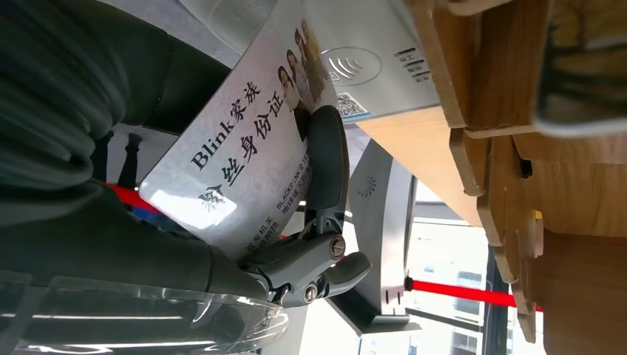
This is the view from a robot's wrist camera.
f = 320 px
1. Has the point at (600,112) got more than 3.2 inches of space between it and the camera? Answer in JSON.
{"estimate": false}
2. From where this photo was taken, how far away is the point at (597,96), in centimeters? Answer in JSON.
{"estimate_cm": 6.0}
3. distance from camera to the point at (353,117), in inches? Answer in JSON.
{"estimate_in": 7.4}
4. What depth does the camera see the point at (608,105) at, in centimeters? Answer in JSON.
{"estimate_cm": 5.8}
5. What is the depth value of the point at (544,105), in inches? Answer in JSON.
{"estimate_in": 2.5}
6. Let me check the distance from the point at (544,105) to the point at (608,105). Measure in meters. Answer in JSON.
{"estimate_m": 0.010}
